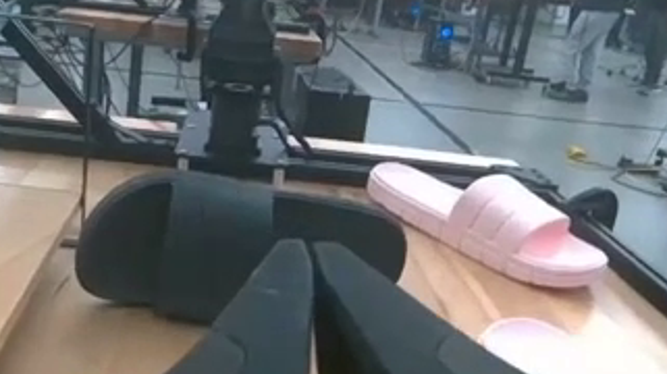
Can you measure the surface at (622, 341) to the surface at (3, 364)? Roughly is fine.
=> 0.44 metres.
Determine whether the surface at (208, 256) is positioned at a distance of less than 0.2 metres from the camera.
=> No.
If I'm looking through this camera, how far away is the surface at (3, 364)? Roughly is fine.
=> 0.38 metres.
